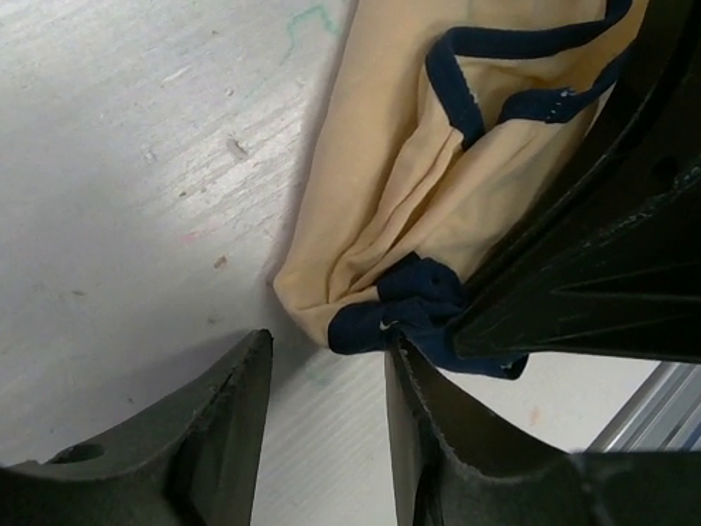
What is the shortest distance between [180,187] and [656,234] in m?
0.114

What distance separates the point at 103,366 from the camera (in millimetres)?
131

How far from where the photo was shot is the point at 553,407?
0.237 metres

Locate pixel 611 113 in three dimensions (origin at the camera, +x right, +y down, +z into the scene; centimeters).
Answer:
(6.9, -3.9, 14.2)

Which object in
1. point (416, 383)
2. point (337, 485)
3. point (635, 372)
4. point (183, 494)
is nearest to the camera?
point (183, 494)

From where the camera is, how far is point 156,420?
88mm

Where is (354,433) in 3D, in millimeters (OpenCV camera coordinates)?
(1, 55, 178)

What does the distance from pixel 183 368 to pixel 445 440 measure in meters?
0.084

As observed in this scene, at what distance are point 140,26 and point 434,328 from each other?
10.5 cm

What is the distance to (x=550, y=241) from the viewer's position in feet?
0.469

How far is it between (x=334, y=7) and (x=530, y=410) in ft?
0.572

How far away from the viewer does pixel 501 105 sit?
0.153 metres

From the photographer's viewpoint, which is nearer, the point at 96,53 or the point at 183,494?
the point at 183,494

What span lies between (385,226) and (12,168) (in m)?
0.086

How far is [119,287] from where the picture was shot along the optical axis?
129 millimetres

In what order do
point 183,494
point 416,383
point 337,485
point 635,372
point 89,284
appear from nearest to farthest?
point 183,494 → point 416,383 → point 89,284 → point 337,485 → point 635,372

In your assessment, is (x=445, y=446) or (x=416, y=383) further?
(x=416, y=383)

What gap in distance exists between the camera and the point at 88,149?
11.8 cm

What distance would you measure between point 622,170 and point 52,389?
143mm

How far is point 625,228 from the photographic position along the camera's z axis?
12.9 cm

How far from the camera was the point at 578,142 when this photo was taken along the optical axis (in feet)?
0.507

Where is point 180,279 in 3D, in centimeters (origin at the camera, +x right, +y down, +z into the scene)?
(-4.2, 0.4, 13.6)

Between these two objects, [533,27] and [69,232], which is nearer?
[69,232]
